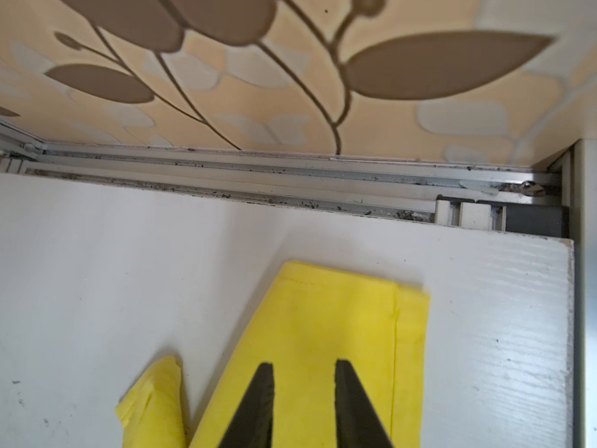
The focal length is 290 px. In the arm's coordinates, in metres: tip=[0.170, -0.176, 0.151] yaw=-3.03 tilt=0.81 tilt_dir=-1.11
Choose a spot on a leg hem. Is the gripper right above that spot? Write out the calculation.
Leg hem: at (351, 287)
Where the gripper would land: (360, 340)
Gap right in the picture ~ -0.005 m
Gap up in the picture ~ 0.036 m
Picture right, in the arm's axes = (cos(yaw), sin(yaw)) = (cos(-3.03), sin(-3.03)) = (-0.994, -0.111)
Picture up, in the arm's axes = (-sin(yaw), cos(yaw)) = (0.111, -0.994)
Move = gap right * picture right + gap up * picture up = -0.005 * (-0.994, -0.111) + 0.036 * (0.111, -0.994) = (0.009, -0.035) m
New position = tip + move = (0.170, -0.176) + (0.009, -0.035) = (0.179, -0.211) m
Distance to move = sqrt(0.009**2 + (-0.035)**2) = 0.036 m
Lined up (within 0.02 m)? 0.036 >= 0.02, so no
